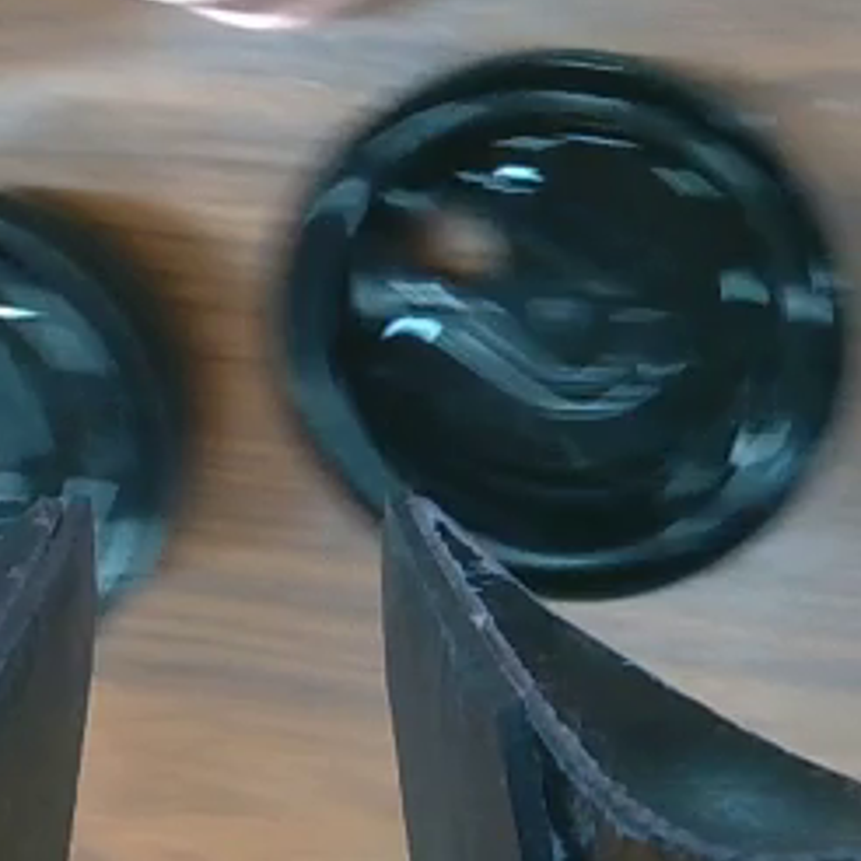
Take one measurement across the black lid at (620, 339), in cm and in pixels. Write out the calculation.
Real span ≈ 8.9 cm
Edge pixels: (312, 188), (818, 436)
Span in the image = √((818 - 312)² + (436 - 188)²) = 564 px
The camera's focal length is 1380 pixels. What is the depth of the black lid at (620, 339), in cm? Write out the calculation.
Depth = focal length × real span / span in the image = 1380 × 8.9 / 564 = 21.8 cm
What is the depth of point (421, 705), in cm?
11.6
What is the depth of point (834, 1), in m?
0.206
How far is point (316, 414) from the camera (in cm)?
23.8
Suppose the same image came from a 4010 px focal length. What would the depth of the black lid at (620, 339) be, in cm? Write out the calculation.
Depth = focal length × real span / span in the image = 4010 × 8.9 / 564 = 63.3 cm
